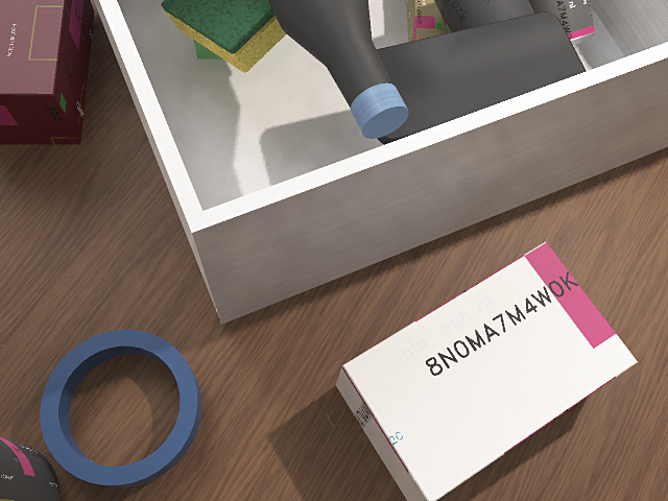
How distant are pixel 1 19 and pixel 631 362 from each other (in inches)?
18.89

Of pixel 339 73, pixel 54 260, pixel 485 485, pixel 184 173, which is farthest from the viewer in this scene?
pixel 54 260

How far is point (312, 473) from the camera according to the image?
475 mm

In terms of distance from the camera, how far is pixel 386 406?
0.428m

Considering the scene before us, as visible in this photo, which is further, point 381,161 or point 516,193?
point 516,193

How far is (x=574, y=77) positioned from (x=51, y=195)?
1.219ft

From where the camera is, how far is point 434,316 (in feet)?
1.474

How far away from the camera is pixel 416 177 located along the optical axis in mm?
409

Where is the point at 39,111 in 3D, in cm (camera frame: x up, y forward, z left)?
(9.7, 50.4, 20.6)

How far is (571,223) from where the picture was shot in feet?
1.809

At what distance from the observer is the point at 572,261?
21.28 inches

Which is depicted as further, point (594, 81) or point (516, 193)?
point (516, 193)

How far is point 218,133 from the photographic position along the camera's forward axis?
21.95 inches

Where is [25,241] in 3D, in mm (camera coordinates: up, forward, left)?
(6, 520, 222)

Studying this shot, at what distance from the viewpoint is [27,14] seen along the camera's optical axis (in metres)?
0.508

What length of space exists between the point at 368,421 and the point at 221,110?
0.268m

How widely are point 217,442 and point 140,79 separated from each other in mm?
240
